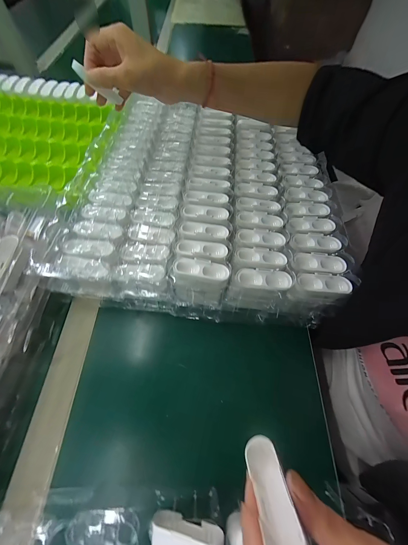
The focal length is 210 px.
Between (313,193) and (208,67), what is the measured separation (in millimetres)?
229

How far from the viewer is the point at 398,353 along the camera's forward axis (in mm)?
217

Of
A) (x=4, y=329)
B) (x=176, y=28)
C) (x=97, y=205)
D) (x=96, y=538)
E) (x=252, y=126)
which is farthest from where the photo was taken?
(x=176, y=28)

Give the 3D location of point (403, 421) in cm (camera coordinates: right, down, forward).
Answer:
(19.8, 14.8, 21.3)

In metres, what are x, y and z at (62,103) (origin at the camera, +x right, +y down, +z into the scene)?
(-0.344, -0.410, 0.523)

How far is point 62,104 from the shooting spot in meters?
0.523

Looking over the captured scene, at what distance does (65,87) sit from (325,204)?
670mm

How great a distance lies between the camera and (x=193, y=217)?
29.7 cm

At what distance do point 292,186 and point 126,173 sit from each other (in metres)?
0.277

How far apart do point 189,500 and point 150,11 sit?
219.3cm

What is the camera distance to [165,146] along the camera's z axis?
1.363 feet

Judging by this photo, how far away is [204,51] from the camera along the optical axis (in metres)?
0.988

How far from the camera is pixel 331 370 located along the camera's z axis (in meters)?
0.327

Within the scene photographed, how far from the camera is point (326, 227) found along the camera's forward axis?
1.004 feet

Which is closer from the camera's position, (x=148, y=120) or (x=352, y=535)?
(x=352, y=535)

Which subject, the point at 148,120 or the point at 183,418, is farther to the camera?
the point at 183,418

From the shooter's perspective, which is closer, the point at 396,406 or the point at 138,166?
the point at 396,406

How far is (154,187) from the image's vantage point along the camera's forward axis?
348mm

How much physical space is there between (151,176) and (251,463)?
1.263 ft

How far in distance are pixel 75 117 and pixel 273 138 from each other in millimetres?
497

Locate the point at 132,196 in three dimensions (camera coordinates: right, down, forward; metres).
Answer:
(-0.113, -0.120, 0.340)

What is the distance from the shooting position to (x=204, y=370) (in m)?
0.603

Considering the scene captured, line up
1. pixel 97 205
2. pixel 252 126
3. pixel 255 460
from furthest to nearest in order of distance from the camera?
pixel 252 126, pixel 97 205, pixel 255 460
